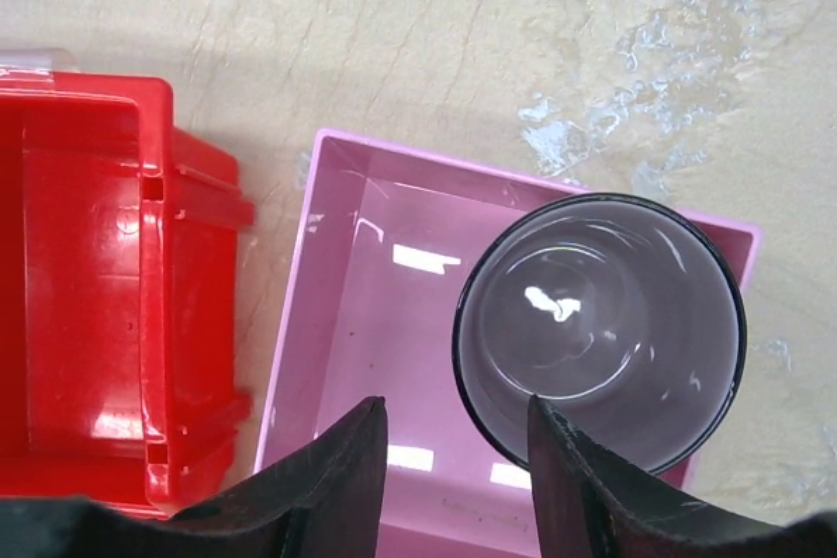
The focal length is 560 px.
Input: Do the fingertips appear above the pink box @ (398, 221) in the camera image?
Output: no
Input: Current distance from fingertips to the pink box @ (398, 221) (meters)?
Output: 0.127
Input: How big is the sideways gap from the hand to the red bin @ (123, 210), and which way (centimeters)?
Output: left 15.5
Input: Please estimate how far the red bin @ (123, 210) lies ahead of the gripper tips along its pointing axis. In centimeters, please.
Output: 12.6
